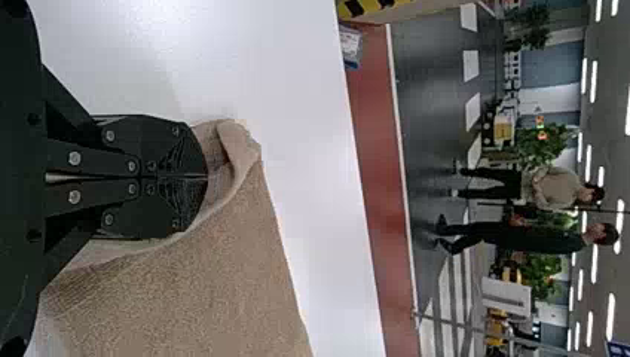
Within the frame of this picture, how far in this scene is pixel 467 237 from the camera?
16.428ft

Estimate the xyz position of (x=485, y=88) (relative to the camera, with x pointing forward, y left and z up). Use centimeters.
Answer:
(844.3, -448.7, 234.2)

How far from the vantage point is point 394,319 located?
116.81 inches

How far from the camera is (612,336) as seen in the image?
745.0 centimetres

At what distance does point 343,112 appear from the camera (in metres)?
0.429

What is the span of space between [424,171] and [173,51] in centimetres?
377.4

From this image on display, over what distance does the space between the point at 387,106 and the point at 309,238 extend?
8.355 ft

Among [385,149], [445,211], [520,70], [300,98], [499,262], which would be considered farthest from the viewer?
[520,70]

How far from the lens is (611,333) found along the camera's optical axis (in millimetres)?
7521

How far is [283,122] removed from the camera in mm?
332

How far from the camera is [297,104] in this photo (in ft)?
1.151

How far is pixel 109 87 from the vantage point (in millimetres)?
203

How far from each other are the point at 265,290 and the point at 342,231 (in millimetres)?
172

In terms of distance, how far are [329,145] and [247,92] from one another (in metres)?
0.140

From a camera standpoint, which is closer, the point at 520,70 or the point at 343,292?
the point at 343,292

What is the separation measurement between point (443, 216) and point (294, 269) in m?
4.659

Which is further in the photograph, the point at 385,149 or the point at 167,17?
the point at 385,149

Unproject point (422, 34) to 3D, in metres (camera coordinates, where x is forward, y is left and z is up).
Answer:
(3.657, -1.229, 1.625)

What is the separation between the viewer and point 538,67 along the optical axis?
12.117 meters

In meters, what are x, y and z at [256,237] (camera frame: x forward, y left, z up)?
(0.277, 0.051, -0.052)

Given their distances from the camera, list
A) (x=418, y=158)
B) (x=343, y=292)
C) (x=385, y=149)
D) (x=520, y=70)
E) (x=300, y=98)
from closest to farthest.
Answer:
(x=300, y=98), (x=343, y=292), (x=385, y=149), (x=418, y=158), (x=520, y=70)

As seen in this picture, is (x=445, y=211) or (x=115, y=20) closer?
(x=115, y=20)

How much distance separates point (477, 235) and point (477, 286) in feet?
8.563
